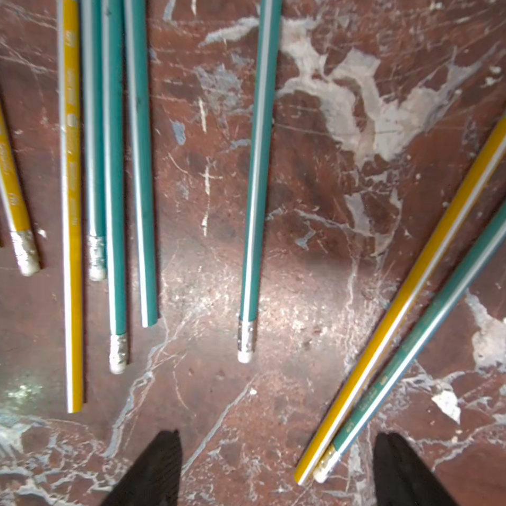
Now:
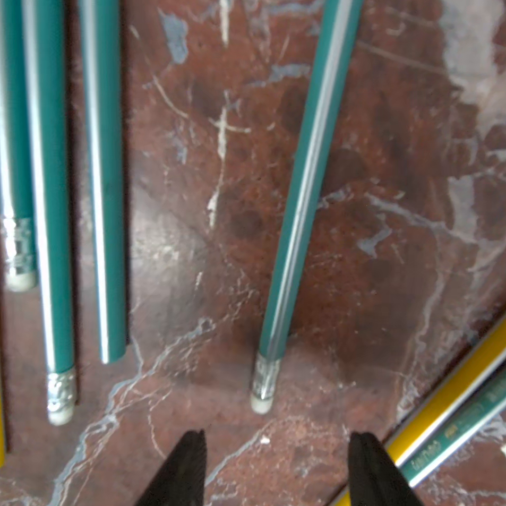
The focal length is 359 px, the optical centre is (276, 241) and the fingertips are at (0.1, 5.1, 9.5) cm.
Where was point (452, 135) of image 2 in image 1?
[341, 169]
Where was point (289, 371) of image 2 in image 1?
[263, 335]
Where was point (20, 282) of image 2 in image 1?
[97, 275]
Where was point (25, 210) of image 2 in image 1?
[101, 231]
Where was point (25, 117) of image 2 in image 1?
[103, 179]
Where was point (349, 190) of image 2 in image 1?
[284, 208]
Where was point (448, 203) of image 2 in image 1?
[348, 211]
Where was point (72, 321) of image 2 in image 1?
[125, 303]
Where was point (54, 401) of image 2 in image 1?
[114, 357]
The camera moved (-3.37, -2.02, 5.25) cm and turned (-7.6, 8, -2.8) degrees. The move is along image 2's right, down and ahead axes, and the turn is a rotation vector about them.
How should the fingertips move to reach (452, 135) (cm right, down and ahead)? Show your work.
Same point in image 1: (341, 169)
Lens distortion: small
Corrected for the turn = (341, 169) rotated by (7.6, -8, 2.8) degrees = (296, 122)
Shift in x = 296 − 452 = -156 px
Pixels from centre = 296 − 276 = 20 px
Depth = (focal length × move right − pixels from centre × move ahead) ÷ shift = (359 × (-3.37) − 20 × 5.25) ÷ (-156) = (-1209.83 − 105) ÷ (-156) = -1314.83 ÷ (-156) = 8.4 cm
Right of the camera ≈ 4.2 cm
Down from the camera ≈ -2.3 cm
Offset = (right, down, depth) − fingertips = (4.2, -2.3, 8.4) − (0.1, 5.1, 9.5) = (4.1, -7.4, -1.1) cm
If I closed now, would that point be between the fingertips? no
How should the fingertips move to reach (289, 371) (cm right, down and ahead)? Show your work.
Same point in image 1: (263, 335)
Lens distortion: small
Corrected for the turn = (263, 335) rotated by (7.6, -8, 2.8) degrees = (210, 285)
Shift in y = 285 − 371 = -86 px
Pixels from centre = 285 − 241 = 44 px
Depth = (focal length × move down − pixels from centre × move ahead) ÷ shift = (359 × (-2.02) − 44 × 5.25) ÷ (-86) = (-725.18 − 231) ÷ (-86) = -956.18 ÷ (-86) = 11.1 cm
Right of the camera ≈ 0.4 cm
Down from the camera ≈ 3.8 cm
Offset = (right, down, depth) − fingertips = (0.4, 3.8, 11.1) − (0.1, 5.1, 9.5) = (0.3, -1.3, 1.6) cm
If I closed now, would that point be between the fingertips? no
